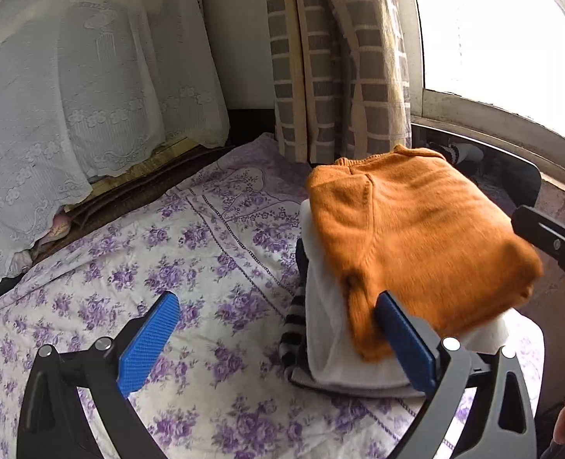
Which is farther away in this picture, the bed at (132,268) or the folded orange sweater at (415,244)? the bed
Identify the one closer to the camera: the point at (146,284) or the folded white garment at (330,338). the folded white garment at (330,338)
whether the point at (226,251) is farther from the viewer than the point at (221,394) yes
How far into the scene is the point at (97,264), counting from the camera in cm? 35.4 cm
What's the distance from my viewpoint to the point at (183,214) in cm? 43.2 cm
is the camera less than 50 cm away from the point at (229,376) yes
